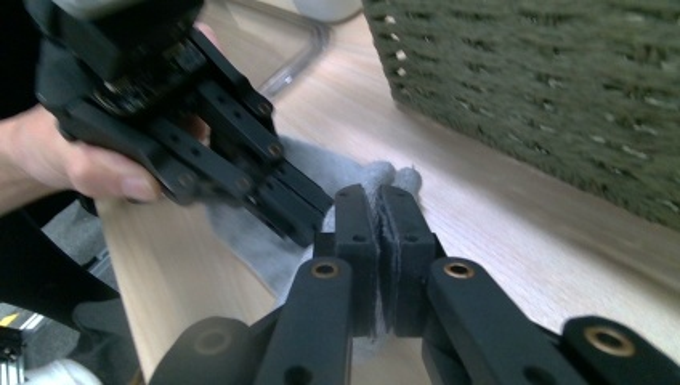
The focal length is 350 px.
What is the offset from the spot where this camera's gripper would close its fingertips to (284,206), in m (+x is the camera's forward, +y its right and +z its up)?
(0.042, -0.033, 0.000)

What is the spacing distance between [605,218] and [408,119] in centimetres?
10.5

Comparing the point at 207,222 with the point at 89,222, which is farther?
the point at 89,222

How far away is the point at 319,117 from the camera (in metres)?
0.231

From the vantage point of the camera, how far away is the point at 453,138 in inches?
7.10

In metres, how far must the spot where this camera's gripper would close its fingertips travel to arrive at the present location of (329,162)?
0.083

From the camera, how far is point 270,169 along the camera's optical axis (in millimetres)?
165

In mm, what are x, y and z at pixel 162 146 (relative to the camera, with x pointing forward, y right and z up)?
(146, -74, 19)

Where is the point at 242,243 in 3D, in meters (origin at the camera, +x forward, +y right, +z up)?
(0.193, -0.053, -0.029)

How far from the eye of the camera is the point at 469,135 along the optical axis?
6.90 inches

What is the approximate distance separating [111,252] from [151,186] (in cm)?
13.1

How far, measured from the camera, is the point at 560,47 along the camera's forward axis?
0.346 feet

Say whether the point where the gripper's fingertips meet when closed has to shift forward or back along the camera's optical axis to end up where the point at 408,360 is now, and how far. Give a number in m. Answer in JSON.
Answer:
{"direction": "forward", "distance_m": 0.019}

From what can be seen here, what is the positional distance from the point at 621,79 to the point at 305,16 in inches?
10.37

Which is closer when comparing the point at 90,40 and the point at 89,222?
the point at 90,40

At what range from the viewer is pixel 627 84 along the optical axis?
9.8 cm

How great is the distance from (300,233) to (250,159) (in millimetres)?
46

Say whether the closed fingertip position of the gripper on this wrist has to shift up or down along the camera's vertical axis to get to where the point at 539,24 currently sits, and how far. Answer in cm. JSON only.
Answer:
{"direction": "up", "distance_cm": 5.7}

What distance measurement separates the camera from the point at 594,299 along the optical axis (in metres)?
0.121

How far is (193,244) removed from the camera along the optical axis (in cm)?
21.2

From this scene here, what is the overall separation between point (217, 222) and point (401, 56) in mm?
140

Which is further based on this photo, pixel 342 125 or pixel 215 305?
pixel 342 125

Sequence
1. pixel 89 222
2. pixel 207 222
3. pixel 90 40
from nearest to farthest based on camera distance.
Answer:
pixel 90 40, pixel 207 222, pixel 89 222

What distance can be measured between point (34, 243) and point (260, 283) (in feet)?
1.156

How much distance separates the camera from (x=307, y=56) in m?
0.273

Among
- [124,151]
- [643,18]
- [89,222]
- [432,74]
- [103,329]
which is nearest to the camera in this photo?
[643,18]

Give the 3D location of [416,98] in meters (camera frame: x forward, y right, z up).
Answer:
(0.189, 0.042, 0.050)
